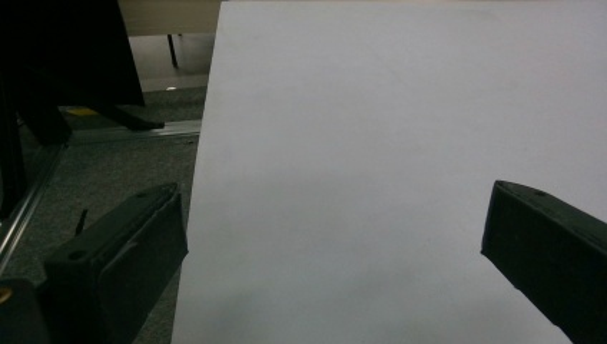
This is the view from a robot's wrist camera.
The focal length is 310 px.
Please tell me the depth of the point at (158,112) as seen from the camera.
128.5 cm

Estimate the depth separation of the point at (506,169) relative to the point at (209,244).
4.2 cm

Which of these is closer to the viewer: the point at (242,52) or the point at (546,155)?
the point at (546,155)

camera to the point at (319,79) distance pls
25.7 cm

